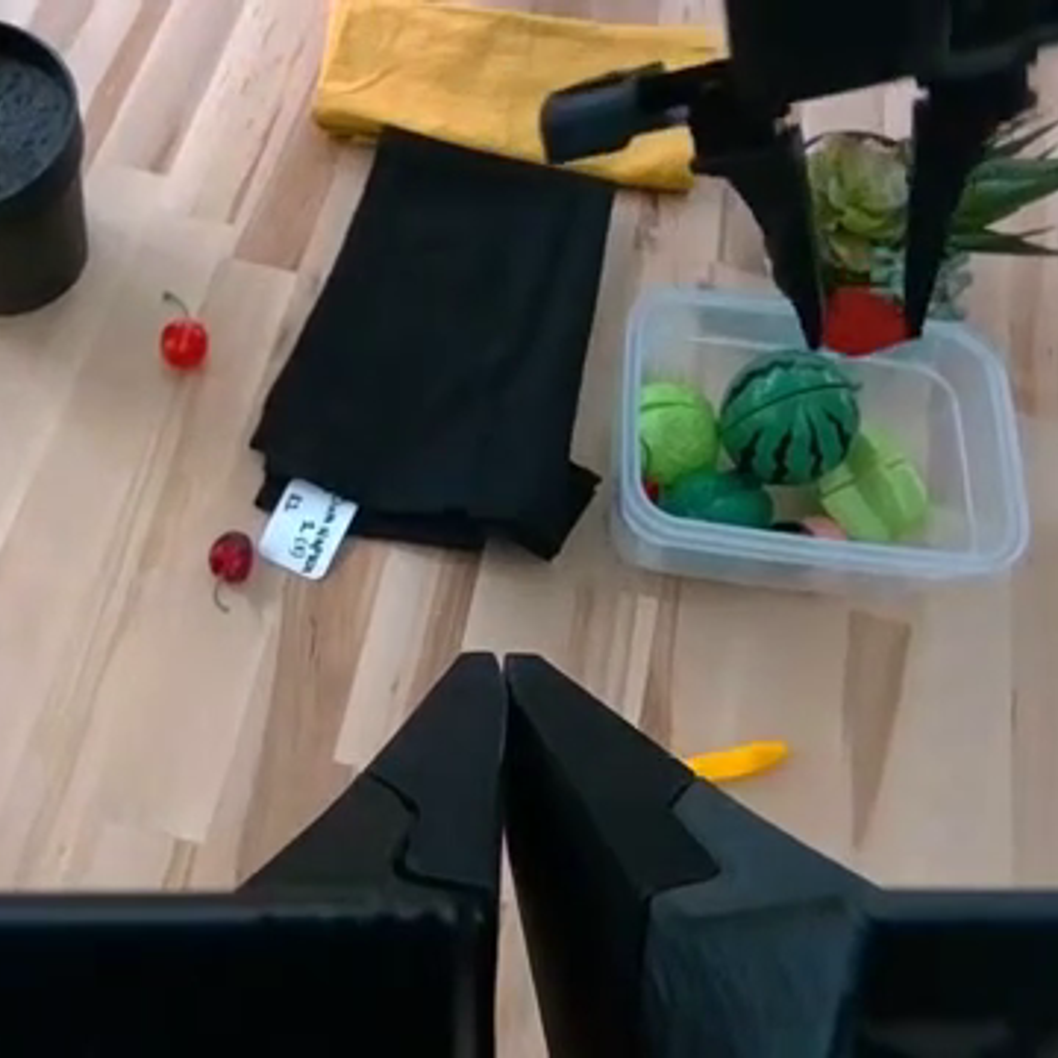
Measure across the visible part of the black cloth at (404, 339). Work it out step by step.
True size ≈ 14.5 cm
Opposite edges: (310, 317), (579, 381)
Size in the image = sqrt((579 - 310)^2 + (381 - 317)^2) = 277 px
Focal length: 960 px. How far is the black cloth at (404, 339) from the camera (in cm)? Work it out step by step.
Depth = focal length * true size / size in the image = 960 * 14.5 / 277 = 50.3 cm
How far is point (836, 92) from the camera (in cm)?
27.8
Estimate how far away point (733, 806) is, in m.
0.070
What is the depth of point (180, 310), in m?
0.507
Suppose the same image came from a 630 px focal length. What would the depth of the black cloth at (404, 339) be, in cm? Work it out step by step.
Depth = focal length * true size / size in the image = 630 * 14.5 / 277 = 33.0 cm
